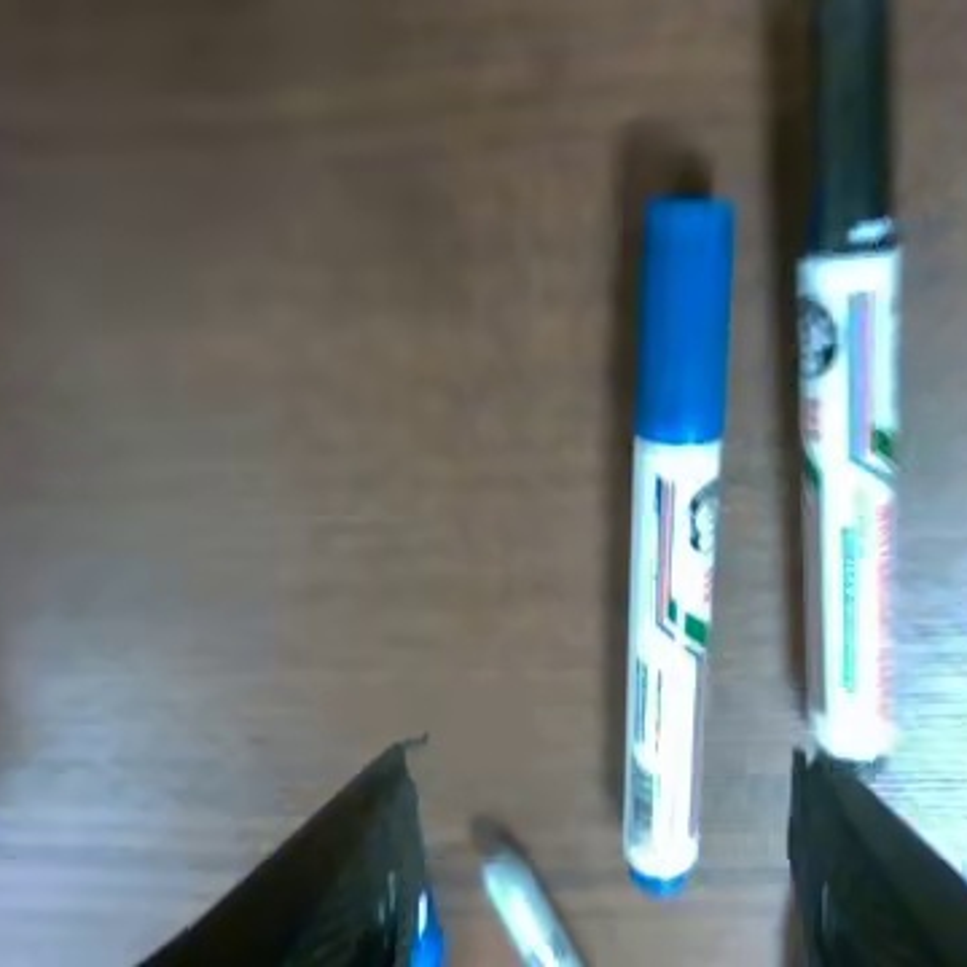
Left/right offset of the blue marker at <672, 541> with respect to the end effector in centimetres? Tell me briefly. 1.1 cm right.
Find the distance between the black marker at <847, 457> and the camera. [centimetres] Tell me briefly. Depth: 14.4 cm.
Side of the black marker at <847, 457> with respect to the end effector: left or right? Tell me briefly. Right!
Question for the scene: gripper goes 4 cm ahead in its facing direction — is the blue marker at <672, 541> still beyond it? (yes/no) Yes
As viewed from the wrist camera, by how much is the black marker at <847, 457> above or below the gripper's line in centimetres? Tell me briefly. 1.5 cm up relative to the gripper axis.
